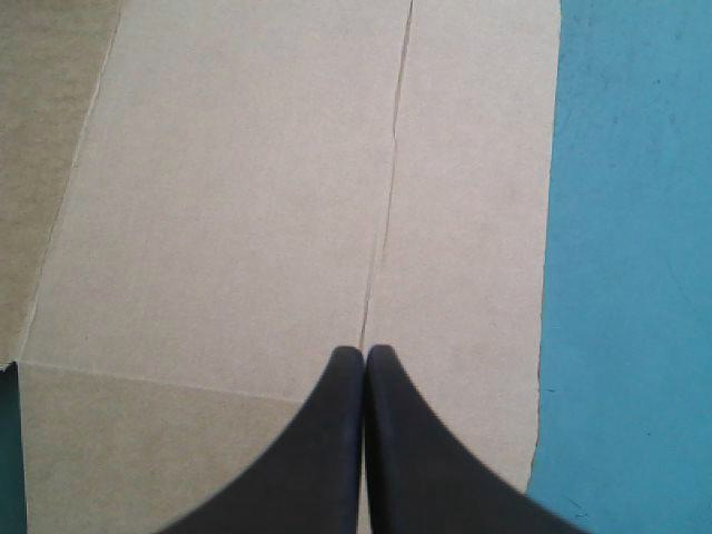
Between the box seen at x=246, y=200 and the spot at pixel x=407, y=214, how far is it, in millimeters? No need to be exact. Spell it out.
ninety-nine millimetres
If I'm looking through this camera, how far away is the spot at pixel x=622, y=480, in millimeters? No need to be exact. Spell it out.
three hundred four millimetres
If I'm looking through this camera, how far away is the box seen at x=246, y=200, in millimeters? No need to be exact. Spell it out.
three hundred thirty-three millimetres
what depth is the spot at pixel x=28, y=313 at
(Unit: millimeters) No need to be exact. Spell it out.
three hundred eight millimetres
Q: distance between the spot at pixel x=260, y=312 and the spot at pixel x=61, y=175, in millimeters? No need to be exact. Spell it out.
one hundred forty-six millimetres
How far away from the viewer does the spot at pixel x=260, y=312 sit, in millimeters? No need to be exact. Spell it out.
three hundred sixteen millimetres
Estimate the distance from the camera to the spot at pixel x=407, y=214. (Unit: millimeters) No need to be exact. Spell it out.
three hundred thirty-seven millimetres
